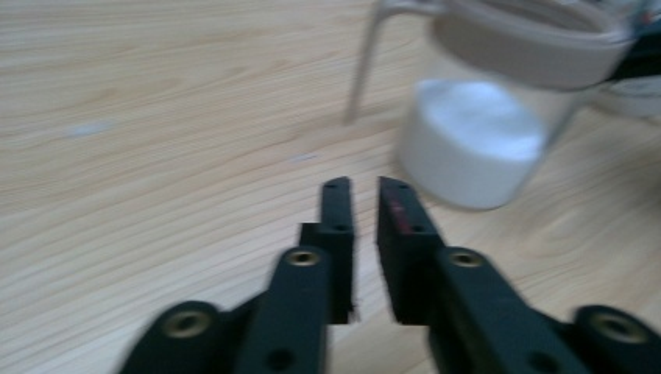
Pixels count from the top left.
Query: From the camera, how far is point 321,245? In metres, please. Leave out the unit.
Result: 0.074
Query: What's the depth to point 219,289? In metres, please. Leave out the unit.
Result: 0.138
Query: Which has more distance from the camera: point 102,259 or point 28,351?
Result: point 102,259
